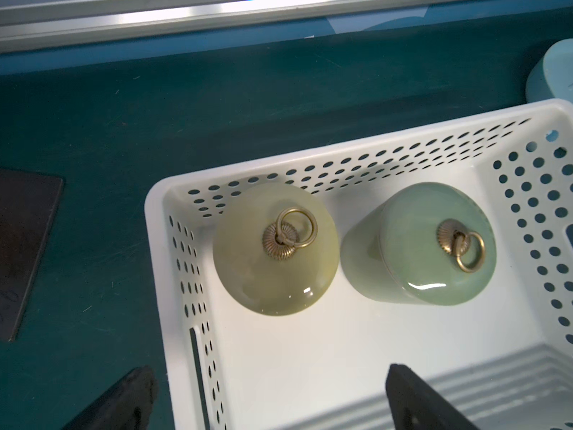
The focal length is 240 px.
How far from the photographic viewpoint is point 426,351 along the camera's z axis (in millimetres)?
224

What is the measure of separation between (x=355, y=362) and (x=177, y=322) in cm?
16.3

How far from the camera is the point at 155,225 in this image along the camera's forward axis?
0.147m

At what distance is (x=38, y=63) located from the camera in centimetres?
25.3

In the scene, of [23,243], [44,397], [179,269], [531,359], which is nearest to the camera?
[179,269]

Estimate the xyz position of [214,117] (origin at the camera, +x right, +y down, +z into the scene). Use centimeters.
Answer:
(-8.0, -9.8, 26.5)

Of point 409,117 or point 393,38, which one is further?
point 393,38

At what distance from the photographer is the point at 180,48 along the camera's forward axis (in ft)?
0.914

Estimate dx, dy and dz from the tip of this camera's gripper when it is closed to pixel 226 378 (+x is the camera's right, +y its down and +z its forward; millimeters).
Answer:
(-46, 74, 105)

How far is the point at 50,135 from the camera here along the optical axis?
240 mm

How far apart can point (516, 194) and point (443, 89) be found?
138 mm

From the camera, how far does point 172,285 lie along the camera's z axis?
14.0 cm

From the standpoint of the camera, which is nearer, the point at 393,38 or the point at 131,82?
the point at 131,82

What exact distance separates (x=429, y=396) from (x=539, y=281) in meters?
0.257

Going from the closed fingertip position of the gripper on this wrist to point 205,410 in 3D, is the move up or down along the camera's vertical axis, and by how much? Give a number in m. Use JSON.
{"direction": "down", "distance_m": 0.070}

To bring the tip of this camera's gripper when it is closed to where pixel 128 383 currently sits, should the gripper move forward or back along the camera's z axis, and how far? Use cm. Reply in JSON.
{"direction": "back", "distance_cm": 1.7}

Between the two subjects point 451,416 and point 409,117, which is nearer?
point 451,416

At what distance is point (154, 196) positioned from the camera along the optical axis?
0.151 metres

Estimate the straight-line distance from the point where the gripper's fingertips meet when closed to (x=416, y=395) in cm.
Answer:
4.9

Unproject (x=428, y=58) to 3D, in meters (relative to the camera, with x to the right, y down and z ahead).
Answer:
(0.171, -0.176, 0.317)

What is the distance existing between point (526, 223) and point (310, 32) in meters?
0.295

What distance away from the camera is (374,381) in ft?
0.696

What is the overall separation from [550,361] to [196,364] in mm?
328

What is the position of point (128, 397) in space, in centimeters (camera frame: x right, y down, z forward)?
(-5.1, 5.5, 7.1)

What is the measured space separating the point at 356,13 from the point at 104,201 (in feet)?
1.099

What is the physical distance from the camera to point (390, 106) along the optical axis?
29.3cm

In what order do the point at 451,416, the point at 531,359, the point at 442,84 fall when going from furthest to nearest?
the point at 442,84 → the point at 531,359 → the point at 451,416
